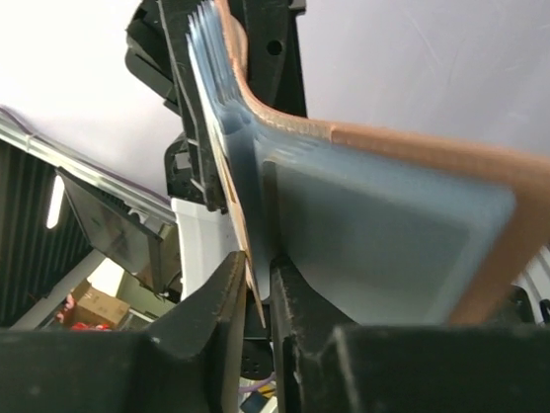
The distance from the camera to the point at x=197, y=2 is 209 mm.
Checking the point at x=266, y=173 against the point at x=167, y=165, the farther from the camera turns out to be the point at x=167, y=165.
The straight-line distance between the point at x=266, y=173 and the point at x=197, y=2 is 126 mm.
Looking at the point at x=306, y=207 and the point at x=508, y=111, what sits nearer the lens is the point at x=306, y=207.
Depth comparison of the point at x=32, y=323 and the point at x=465, y=208: the farther is the point at x=32, y=323.
Measured in 3D, the distance from the point at x=306, y=207 to the point at x=465, y=208 is 44 mm.
